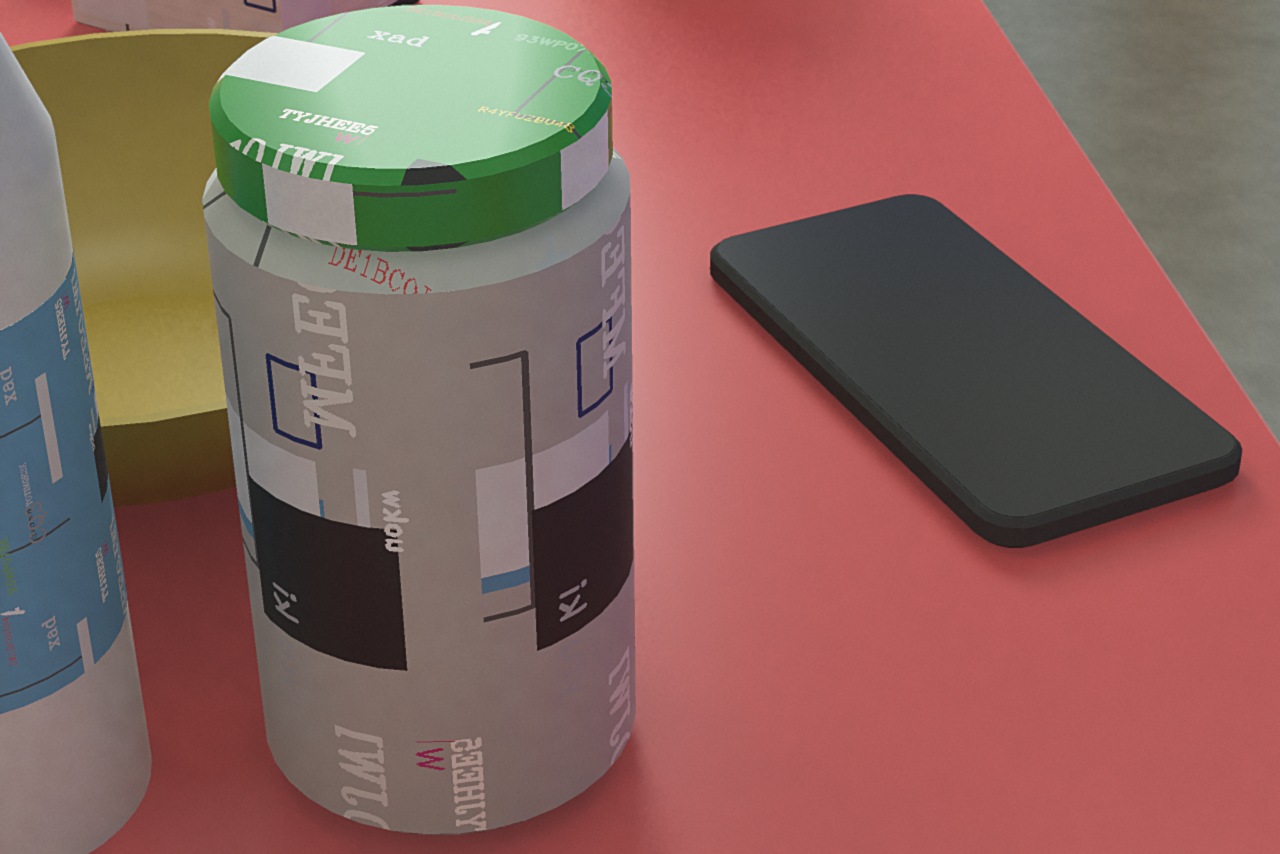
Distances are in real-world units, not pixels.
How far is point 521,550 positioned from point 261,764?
0.090m

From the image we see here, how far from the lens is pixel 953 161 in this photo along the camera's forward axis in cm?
69.4

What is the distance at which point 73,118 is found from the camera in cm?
64.3

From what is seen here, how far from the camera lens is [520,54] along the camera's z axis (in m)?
0.417

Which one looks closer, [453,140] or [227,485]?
[453,140]

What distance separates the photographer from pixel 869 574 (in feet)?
1.737

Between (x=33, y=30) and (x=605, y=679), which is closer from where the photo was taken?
(x=605, y=679)

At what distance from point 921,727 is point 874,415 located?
4.13 inches

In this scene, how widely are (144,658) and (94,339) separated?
0.127 metres

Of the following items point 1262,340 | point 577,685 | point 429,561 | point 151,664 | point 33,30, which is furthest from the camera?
point 1262,340

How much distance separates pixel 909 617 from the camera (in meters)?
0.517

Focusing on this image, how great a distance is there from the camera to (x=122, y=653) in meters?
0.452

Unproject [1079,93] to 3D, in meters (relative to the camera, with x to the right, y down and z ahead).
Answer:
(0.475, -0.360, 2.617)

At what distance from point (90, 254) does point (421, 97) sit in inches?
10.03

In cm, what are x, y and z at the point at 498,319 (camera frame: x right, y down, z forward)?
(-2.3, -1.8, 39.5)

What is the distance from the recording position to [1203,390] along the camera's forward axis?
591 mm

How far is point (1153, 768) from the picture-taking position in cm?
47.6

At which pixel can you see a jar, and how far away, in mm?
(430, 409), 401 mm
